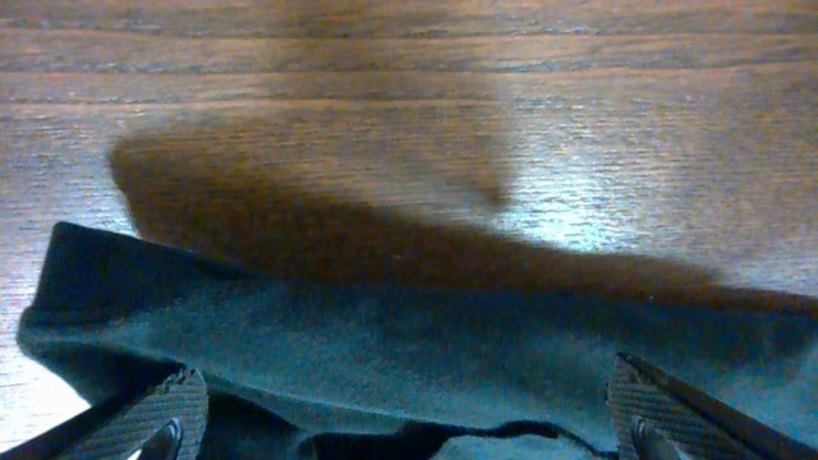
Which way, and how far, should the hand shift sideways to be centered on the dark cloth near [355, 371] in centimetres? left by 1.5 centimeters
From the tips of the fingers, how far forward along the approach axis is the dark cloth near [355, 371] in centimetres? 1.8 centimeters
